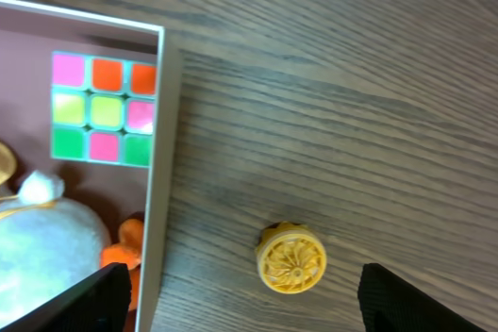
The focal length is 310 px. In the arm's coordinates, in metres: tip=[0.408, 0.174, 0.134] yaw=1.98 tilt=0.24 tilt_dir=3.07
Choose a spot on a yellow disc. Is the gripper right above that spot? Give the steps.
Yellow disc: at (290, 251)
Spot straight below the gripper: (219, 175)
Error right in the image ≈ 0.049 m
Error up in the image ≈ -0.052 m
Image right, in the arm's axes = (cos(yaw), sin(yaw)) = (cos(1.98), sin(1.98)) = (-0.398, 0.917)
Image up, in the arm's axes = (-sin(yaw), cos(yaw)) = (-0.917, -0.398)
Move = error right · image right + error up · image up = 0.049 · (-0.398, 0.917) + (-0.052) · (-0.917, -0.398) = (0.028, 0.066) m
Goal = tip + move = (0.408, 0.174) + (0.028, 0.066) = (0.436, 0.240) m
Length of the move = √(0.028² + 0.066²) = 0.072 m
Lined up (within 0.02 m)? 0.072 ≥ 0.02, so no
